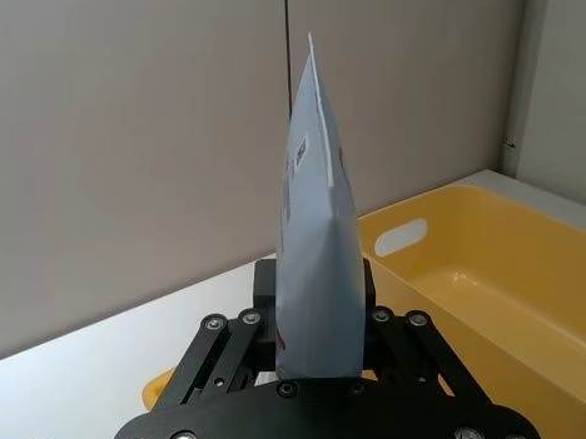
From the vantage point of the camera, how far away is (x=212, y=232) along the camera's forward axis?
61.5 centimetres

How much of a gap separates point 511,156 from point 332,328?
880 mm

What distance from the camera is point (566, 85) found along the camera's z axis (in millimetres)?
773

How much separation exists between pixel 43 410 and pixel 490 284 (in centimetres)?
48.2

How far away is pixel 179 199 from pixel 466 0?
509mm

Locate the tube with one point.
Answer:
[316, 230]

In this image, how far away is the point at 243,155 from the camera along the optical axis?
59.6 cm

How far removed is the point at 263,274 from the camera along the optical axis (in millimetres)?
168

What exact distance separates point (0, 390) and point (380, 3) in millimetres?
608

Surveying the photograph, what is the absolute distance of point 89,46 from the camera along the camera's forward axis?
0.438 metres

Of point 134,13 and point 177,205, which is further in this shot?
point 177,205

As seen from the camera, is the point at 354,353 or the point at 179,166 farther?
the point at 179,166

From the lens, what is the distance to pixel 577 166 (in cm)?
79.6

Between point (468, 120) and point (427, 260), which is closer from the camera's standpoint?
point (427, 260)

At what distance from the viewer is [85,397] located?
0.473m

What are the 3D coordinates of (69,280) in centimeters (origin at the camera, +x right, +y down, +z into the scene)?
(-23.6, 6.5, 52.0)

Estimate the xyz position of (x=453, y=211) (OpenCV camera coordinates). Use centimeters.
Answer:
(18.9, -0.9, 57.7)

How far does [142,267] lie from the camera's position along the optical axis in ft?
1.871
